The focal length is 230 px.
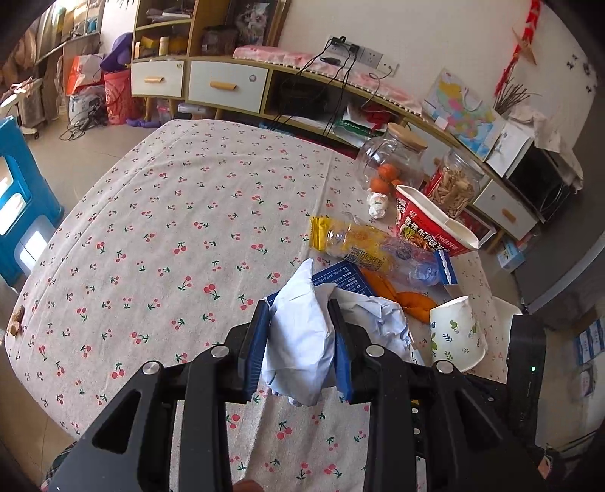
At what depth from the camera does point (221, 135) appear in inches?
16.15

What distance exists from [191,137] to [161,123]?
0.94m

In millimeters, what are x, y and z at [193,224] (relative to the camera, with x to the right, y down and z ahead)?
(-129, -31, 267)

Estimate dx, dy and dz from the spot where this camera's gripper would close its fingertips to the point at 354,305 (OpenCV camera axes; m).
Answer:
(0.032, -0.004, -0.008)

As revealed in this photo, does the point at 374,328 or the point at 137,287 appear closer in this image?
the point at 374,328

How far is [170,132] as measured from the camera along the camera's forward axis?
1.296 feet

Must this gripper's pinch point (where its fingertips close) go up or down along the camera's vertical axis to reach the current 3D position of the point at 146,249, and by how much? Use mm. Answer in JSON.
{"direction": "up", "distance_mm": 35}

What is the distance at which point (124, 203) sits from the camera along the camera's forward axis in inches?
10.15

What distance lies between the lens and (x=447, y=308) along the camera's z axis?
0.708 ft

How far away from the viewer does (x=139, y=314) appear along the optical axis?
0.18m

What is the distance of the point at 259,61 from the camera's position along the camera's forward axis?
0.69 m

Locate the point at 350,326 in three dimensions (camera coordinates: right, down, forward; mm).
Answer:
(22, 31, 91)

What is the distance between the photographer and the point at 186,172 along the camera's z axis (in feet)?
1.06

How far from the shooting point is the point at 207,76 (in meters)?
0.72

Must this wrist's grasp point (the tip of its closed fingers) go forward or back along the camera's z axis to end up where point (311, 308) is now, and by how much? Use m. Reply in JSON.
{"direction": "back", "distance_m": 0.029}

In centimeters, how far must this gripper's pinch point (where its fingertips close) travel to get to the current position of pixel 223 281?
12.9

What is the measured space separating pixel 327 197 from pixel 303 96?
2.200 feet

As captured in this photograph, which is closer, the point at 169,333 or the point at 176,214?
the point at 169,333

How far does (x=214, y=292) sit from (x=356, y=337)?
0.579ft

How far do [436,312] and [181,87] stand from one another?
3.901ft

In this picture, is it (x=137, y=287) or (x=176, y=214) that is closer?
(x=137, y=287)

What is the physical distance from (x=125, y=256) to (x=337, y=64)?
0.96 m

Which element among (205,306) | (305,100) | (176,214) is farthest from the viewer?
(305,100)

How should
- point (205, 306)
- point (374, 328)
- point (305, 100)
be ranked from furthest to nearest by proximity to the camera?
point (305, 100) > point (205, 306) > point (374, 328)

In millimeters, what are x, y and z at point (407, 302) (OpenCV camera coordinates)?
(137, 65, 264)

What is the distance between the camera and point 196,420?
0.143 feet

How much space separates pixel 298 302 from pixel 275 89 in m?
0.96
